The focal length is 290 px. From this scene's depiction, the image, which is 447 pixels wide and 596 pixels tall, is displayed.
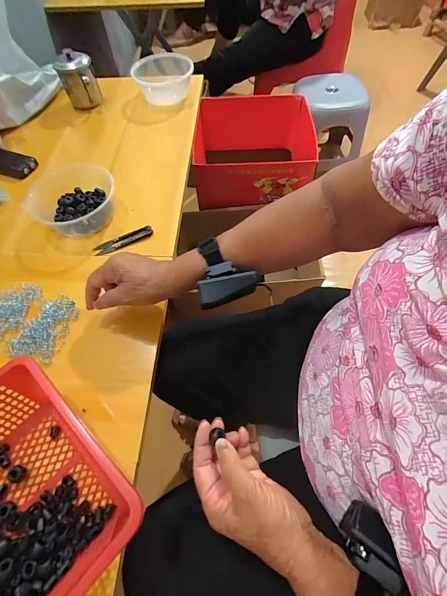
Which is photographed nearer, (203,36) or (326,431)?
(326,431)

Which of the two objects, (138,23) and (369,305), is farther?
(138,23)

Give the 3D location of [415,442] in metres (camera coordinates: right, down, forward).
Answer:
(0.129, 0.097, 0.195)

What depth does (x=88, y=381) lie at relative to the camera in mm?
391

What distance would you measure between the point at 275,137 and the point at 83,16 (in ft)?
2.73

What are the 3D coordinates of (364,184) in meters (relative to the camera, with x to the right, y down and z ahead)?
(0.145, -0.117, 0.300)

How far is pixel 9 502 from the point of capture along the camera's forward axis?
0.32m

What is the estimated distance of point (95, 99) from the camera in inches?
26.90

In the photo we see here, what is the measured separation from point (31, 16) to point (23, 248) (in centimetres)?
91.2

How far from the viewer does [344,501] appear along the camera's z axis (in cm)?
27.7

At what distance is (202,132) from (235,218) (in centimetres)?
35.5

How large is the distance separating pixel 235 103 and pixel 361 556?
3.737 feet

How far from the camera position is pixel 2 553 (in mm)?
291

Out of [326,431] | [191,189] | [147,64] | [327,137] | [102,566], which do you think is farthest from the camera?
[327,137]

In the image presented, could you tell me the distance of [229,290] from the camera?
33.3cm

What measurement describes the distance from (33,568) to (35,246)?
0.44m

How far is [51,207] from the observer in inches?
20.81

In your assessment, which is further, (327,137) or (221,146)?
(327,137)

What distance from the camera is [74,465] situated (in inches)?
13.42

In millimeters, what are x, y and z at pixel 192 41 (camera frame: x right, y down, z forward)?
(-203, -1663, 1887)

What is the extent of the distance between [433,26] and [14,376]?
2.82 m

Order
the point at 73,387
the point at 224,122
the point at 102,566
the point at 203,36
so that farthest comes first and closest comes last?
the point at 203,36, the point at 224,122, the point at 73,387, the point at 102,566

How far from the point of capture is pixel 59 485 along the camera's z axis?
1.078ft
